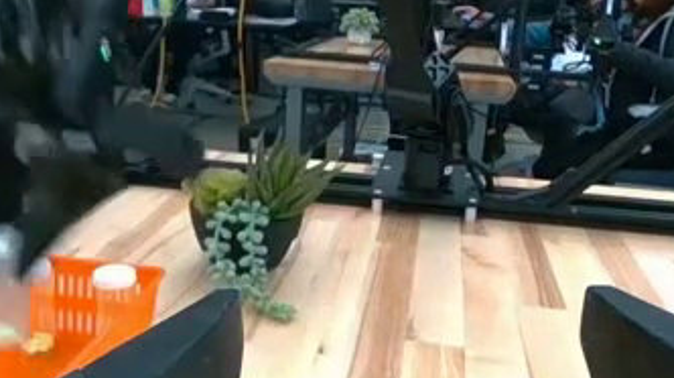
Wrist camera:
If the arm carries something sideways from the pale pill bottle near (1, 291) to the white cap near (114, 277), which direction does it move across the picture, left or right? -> Right
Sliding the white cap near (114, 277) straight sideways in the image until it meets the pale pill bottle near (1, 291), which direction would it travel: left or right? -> Left
